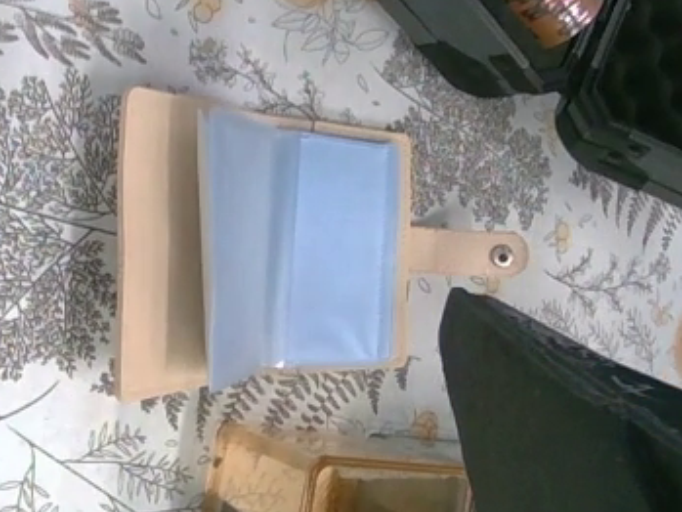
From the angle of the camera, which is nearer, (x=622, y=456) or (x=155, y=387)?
(x=622, y=456)

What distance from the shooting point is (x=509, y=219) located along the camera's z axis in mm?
440

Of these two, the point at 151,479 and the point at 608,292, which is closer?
the point at 151,479

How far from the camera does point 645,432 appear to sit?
90 millimetres

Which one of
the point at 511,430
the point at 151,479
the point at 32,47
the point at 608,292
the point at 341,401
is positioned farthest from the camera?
the point at 608,292

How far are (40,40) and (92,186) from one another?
5.4 cm

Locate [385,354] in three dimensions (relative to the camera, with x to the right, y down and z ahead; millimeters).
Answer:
(18, 42, 371)

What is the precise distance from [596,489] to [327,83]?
0.914 ft

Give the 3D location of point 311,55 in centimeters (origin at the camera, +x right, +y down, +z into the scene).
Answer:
(-1.3, -8.4, 34.9)

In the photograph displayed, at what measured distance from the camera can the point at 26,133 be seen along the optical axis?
271mm

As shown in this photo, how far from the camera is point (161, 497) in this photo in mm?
318

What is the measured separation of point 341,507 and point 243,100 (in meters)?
0.178

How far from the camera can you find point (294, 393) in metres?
0.357

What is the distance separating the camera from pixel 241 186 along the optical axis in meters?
0.307

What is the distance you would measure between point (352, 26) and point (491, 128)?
0.100 m

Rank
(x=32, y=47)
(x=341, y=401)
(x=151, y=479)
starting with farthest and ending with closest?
(x=341, y=401), (x=151, y=479), (x=32, y=47)

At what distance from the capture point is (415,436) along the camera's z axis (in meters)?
0.407

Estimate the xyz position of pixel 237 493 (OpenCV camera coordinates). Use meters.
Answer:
(-0.040, 0.089, 0.317)

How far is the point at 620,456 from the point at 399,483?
0.878ft

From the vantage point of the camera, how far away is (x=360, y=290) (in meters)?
0.362

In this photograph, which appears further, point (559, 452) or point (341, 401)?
point (341, 401)

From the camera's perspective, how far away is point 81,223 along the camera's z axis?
0.287 m

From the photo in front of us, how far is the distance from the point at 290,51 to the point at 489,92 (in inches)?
3.79
